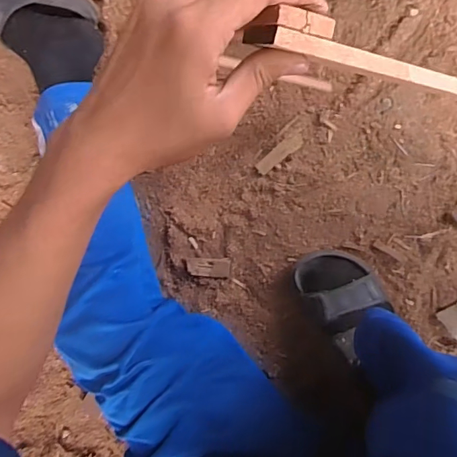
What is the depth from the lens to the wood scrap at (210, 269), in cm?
70.4
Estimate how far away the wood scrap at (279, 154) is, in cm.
67.5
